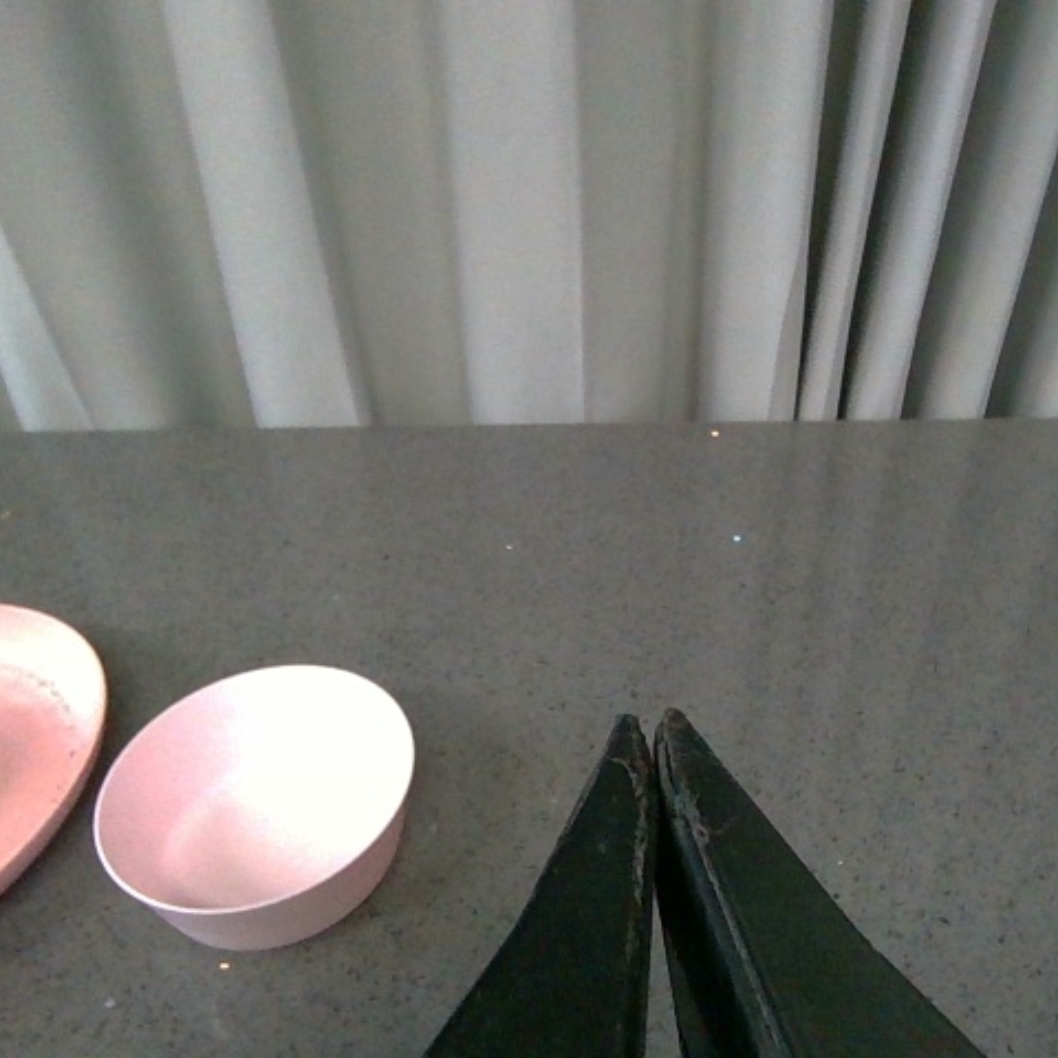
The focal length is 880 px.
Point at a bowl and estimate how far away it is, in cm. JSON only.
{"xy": [250, 814], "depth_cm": 37.0}
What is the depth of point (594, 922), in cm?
6.7
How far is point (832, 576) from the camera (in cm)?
51.9
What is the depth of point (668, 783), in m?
0.086
